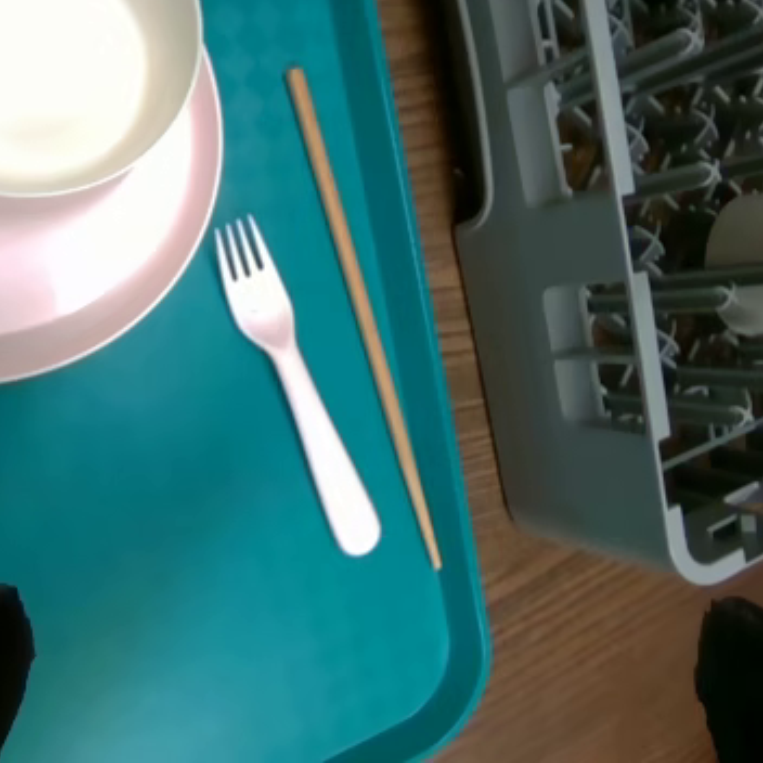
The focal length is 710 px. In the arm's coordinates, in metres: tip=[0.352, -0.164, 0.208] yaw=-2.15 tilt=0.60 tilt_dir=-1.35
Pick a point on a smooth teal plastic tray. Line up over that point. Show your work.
Smooth teal plastic tray: pixel (96, 484)
Going straight down, the gripper lands at: (141, 436)
Offset right in the image ≈ -0.018 m
Offset up in the image ≈ -0.019 m
Image right, in the arm's axes = (cos(yaw), sin(yaw)) = (cos(-2.15), sin(-2.15)) = (-0.547, -0.837)
Image up, in the arm's axes = (-sin(yaw), cos(yaw)) = (0.837, -0.547)
Move = offset right × image right + offset up × image up = -0.018 × (-0.547, -0.837) + (-0.019) × (0.837, -0.547) = (-0.006, 0.025) m
Target = tip + move = (0.352, -0.164) + (-0.006, 0.025) = (0.346, -0.139) m
Distance to move = √((-0.006)² + 0.025²) = 0.026 m
Lined up before the move (within 0.02 m)? 0.026 ≥ 0.02, so no
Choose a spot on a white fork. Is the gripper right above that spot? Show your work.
White fork: pixel (261, 304)
Going straight down, the gripper lands at: (141, 436)
Offset right in the image ≈ 0.048 m
Offset up in the image ≈ 0.055 m
Image right, in the arm's axes = (cos(yaw), sin(yaw)) = (cos(-2.15), sin(-2.15)) = (-0.547, -0.837)
Image up, in the arm's axes = (-sin(yaw), cos(yaw)) = (0.837, -0.547)
Move = offset right × image right + offset up × image up = 0.048 × (-0.547, -0.837) + 0.055 × (0.837, -0.547) = (0.020, -0.070) m
Target = tip + move = (0.352, -0.164) + (0.020, -0.070) = (0.372, -0.234) m
Distance to move = √(0.020² + (-0.070)²) = 0.073 m
Lined up (within 0.02 m)? 0.073 ≥ 0.02, so no
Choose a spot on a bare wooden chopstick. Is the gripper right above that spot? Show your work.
Bare wooden chopstick: pixel (300, 87)
Going straight down, the gripper lands at: (141, 436)
Offset right in the image ≈ 0.064 m
Offset up in the image ≈ 0.148 m
Image right, in the arm's axes = (cos(yaw), sin(yaw)) = (cos(-2.15), sin(-2.15)) = (-0.547, -0.837)
Image up, in the arm's axes = (-sin(yaw), cos(yaw)) = (0.837, -0.547)
Move = offset right × image right + offset up × image up = 0.064 × (-0.547, -0.837) + 0.148 × (0.837, -0.547) = (0.089, -0.135) m
Target = tip + move = (0.352, -0.164) + (0.089, -0.135) = (0.441, -0.299) m
Distance to move = √(0.089² + (-0.135)²) = 0.162 m
Lined up (within 0.02 m)? 0.162 ≥ 0.02, so no
